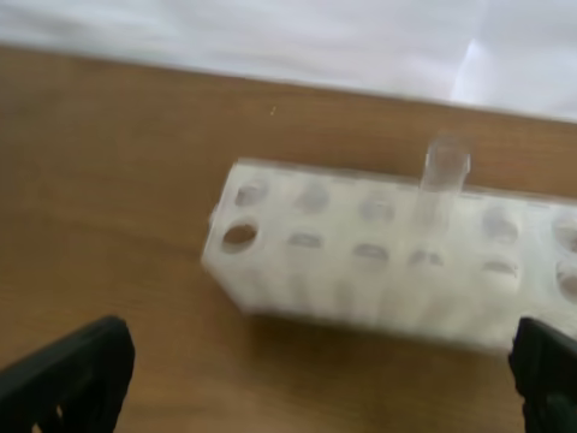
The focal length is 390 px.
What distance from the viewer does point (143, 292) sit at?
0.916 ft

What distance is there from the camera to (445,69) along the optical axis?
29.8cm

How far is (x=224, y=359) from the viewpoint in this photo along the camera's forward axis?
0.250 metres

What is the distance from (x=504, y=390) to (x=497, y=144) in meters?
0.184

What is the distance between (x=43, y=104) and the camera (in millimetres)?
386

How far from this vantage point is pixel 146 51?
1.249ft

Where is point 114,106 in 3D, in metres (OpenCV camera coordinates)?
(-0.157, -0.100, 0.373)

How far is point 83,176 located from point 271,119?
161mm

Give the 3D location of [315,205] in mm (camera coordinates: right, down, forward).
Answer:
(13, -5, 190)

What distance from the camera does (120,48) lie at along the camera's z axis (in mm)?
387

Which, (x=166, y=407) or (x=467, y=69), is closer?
(x=166, y=407)

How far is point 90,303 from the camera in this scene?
0.281m

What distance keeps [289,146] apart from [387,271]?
0.173 meters

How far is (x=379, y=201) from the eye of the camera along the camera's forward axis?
0.611 ft

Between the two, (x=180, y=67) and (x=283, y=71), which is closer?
(x=283, y=71)

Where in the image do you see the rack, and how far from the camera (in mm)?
(411, 260), 173 mm

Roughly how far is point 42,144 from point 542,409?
0.402 meters
